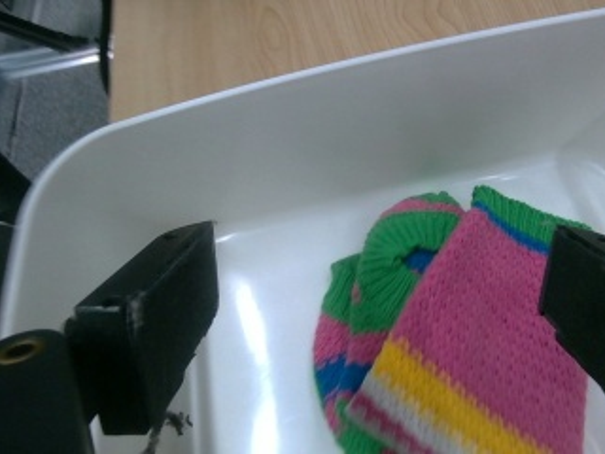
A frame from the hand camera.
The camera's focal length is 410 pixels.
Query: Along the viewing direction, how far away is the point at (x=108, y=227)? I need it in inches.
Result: Looks like 7.4 in.
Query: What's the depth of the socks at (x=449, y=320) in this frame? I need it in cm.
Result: I'd estimate 15.7 cm.
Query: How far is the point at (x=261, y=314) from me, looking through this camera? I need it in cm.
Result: The depth is 21.6 cm.
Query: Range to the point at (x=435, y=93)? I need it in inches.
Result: The point at (x=435, y=93) sits about 6.8 in away.
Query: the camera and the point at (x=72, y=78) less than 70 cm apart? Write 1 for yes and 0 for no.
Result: 0
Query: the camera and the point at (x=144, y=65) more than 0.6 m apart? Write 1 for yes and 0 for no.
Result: 0
